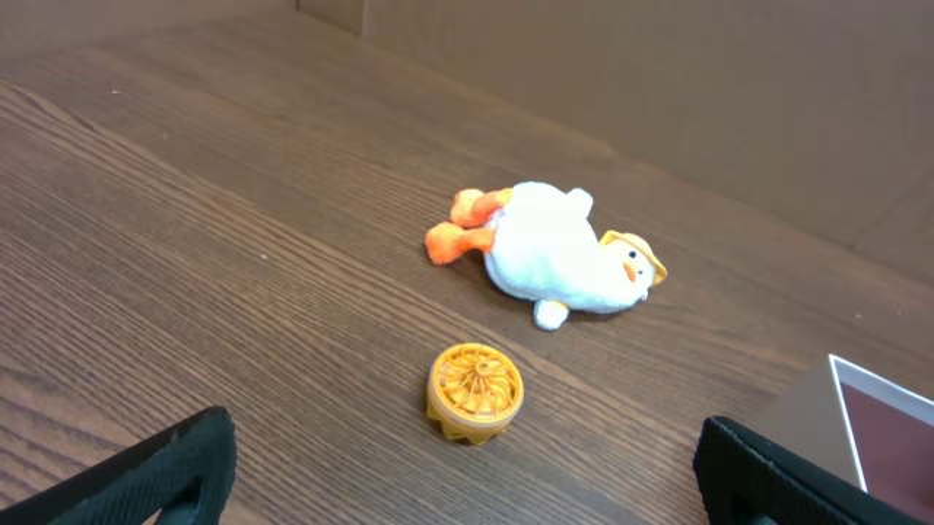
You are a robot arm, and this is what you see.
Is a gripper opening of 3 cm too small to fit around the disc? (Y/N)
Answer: Y
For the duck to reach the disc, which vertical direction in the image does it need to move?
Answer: down
